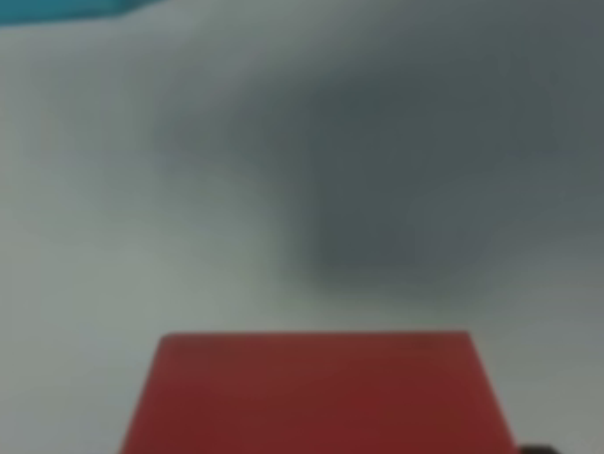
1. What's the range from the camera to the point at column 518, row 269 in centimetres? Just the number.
21.8
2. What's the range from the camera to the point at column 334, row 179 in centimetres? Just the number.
21.8
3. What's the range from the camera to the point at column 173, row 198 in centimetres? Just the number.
22.2
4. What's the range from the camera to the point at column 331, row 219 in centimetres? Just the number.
22.0
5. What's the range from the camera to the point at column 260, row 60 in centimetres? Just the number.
21.4
